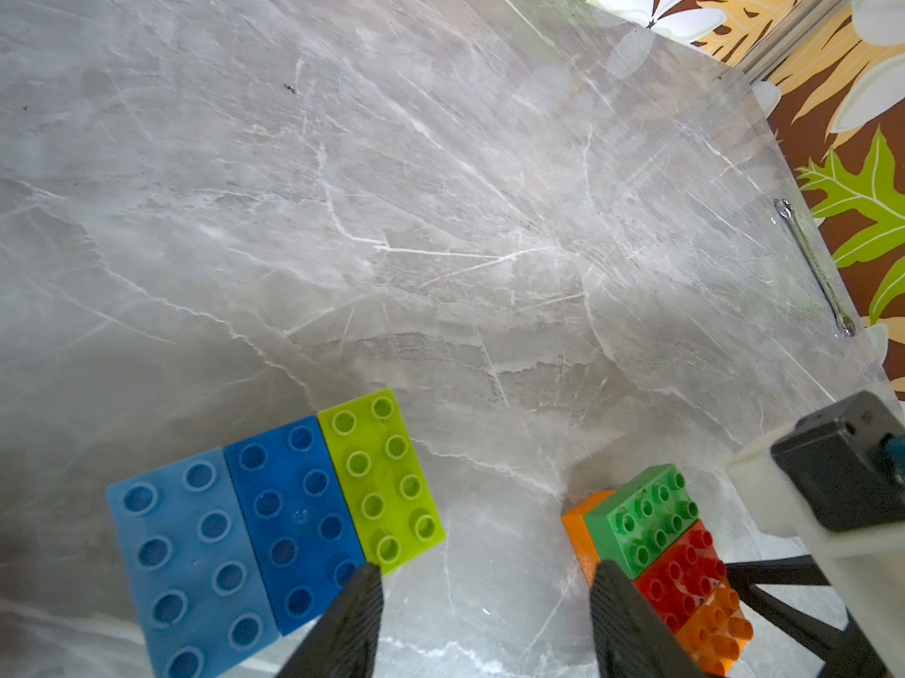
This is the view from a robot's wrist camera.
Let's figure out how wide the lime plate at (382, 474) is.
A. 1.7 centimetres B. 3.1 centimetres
B. 3.1 centimetres
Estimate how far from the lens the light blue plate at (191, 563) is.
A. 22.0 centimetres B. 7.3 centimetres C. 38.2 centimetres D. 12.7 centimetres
D. 12.7 centimetres
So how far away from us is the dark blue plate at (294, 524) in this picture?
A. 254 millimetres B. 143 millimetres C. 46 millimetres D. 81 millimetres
B. 143 millimetres
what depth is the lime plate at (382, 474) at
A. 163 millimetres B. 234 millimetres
A. 163 millimetres
